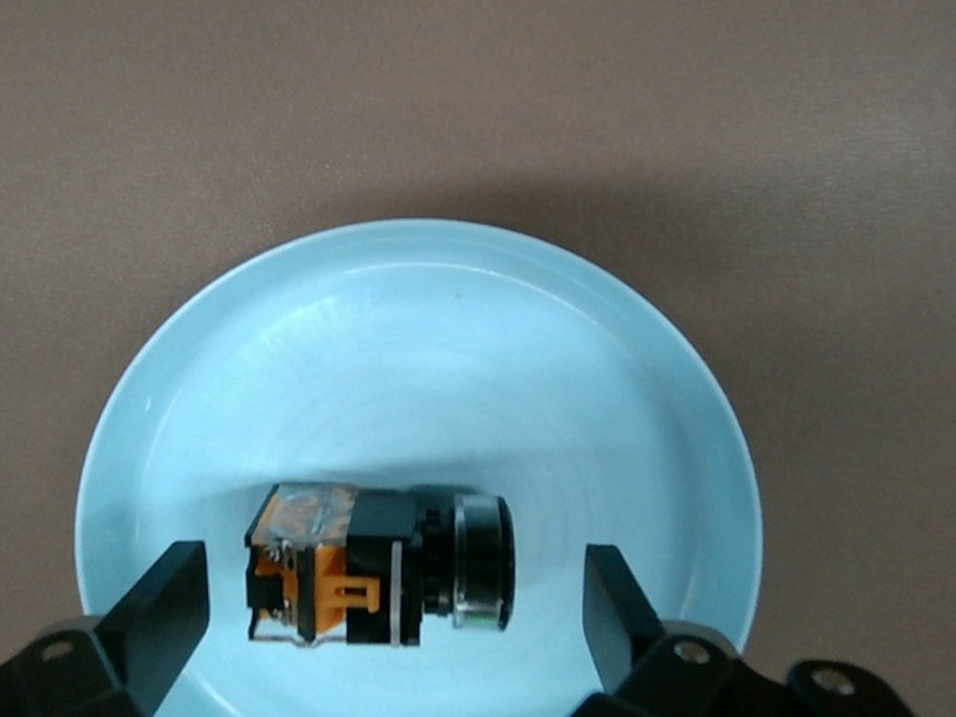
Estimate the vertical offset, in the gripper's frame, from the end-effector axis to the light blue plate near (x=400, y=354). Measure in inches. Jog 2.2 inches up.
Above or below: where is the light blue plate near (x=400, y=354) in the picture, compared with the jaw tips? The light blue plate near (x=400, y=354) appears above the jaw tips in the picture.
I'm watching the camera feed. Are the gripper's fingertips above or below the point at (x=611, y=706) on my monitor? In the picture, the gripper's fingertips are above the point at (x=611, y=706).
